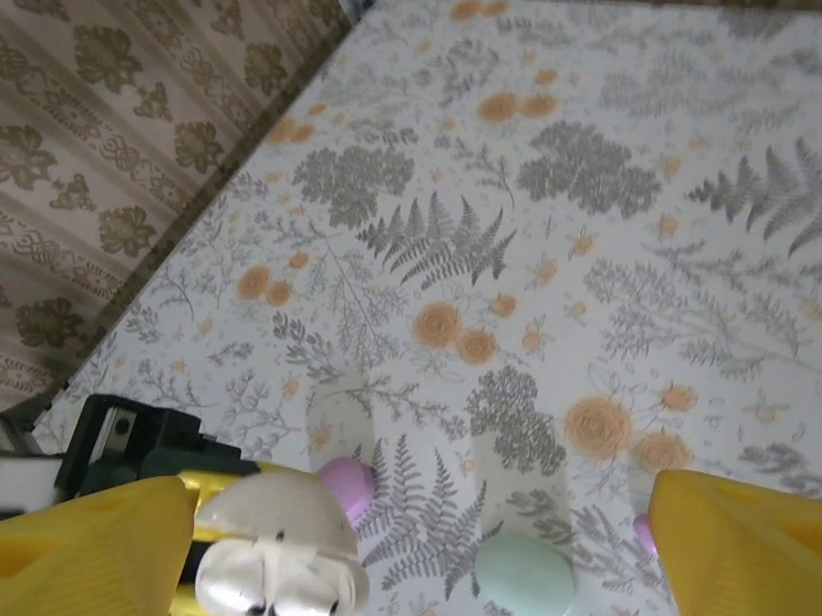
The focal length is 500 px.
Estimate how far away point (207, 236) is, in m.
0.59
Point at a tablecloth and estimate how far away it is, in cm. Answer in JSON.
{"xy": [552, 167], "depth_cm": 44.3}
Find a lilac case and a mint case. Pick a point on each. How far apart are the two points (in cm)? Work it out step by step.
Lilac case: pixel (347, 484), depth ≈ 35.6 cm
Mint case: pixel (524, 574), depth ≈ 28.9 cm
Difference in the image plane ≈ 11.5 cm
Depth difference = 35.6 − 28.9 = 6.7 cm
Total distance = √(difference in the image plane² + depth difference²) = √(11.5² + 6.7²) = 13.3 cm
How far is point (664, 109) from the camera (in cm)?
42.6
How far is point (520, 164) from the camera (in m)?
0.46
